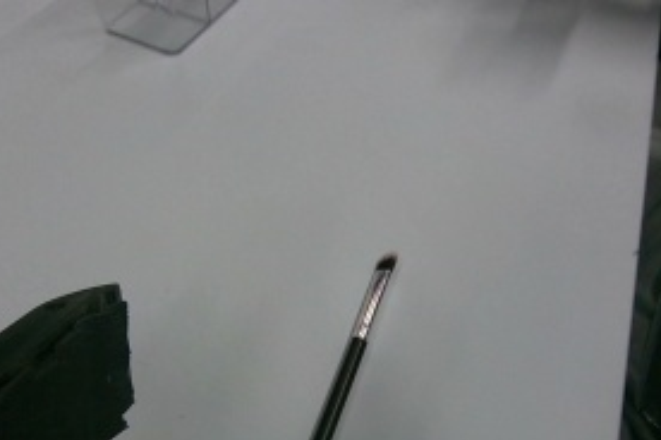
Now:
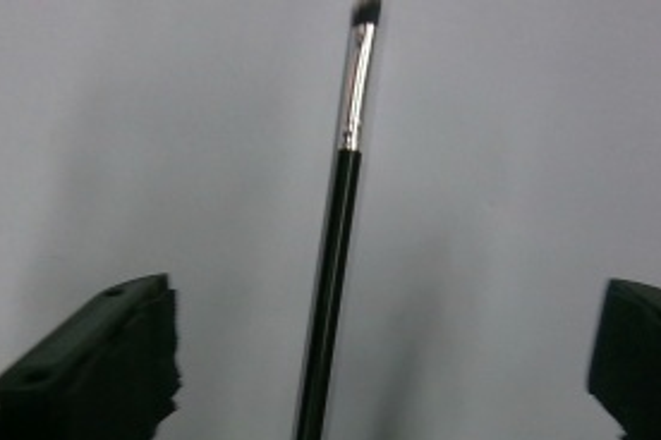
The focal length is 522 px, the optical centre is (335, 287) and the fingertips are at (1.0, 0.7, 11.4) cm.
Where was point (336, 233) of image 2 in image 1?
[339, 390]
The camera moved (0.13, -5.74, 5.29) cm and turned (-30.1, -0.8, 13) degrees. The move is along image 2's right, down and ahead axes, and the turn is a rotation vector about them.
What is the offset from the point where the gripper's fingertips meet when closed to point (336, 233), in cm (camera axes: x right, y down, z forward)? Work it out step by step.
In image 1: (339, 390)
Lens distortion: small
With the camera's turn undone = (339, 390) rotated by (30.1, 0.8, -13) degrees = (338, 106)
Parallax in y = 106 - 233 = -127 px
Pixels from centre = 106 - 287 = -181 px
Depth = (focal length · move down - pixels from centre · move ahead) / parallax = (522 · (-5.74) - (-181) · 5.29) / (-127) = (-2996.28 - (-957.49)) / (-127) = -2038.79 / (-127) = 16.1 cm
Right of the camera = (x - centre x) · depth / focal length = (336 - 335) · 16.1 / 522 = 0.0 cm
Down from the camera = (y - centre y) · depth / focal length = (233 - 287) · 16.1 / 522 = -1.7 cm
Offset = (right, down, depth) - fingertips = (0.0, -1.7, 16.1) - (1.0, 0.7, 11.4) = (-1.0, -2.4, 4.7) cm
Between the fingers? no
